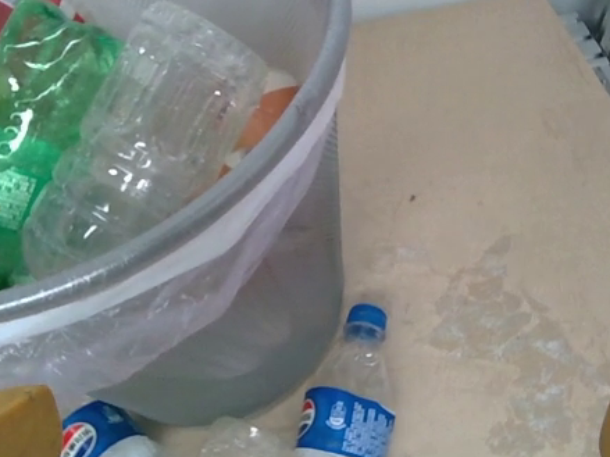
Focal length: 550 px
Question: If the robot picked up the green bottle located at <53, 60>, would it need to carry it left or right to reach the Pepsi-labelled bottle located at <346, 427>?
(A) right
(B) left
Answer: (A) right

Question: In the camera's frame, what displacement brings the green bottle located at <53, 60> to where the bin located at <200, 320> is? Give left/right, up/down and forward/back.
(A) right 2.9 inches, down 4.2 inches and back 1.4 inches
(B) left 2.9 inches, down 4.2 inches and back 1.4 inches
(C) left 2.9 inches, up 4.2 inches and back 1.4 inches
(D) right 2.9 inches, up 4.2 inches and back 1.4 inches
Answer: (A) right 2.9 inches, down 4.2 inches and back 1.4 inches

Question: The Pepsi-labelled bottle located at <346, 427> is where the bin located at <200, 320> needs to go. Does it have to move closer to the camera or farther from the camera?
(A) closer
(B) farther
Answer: (B) farther

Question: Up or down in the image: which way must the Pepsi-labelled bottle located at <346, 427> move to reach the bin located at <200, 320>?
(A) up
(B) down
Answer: (A) up

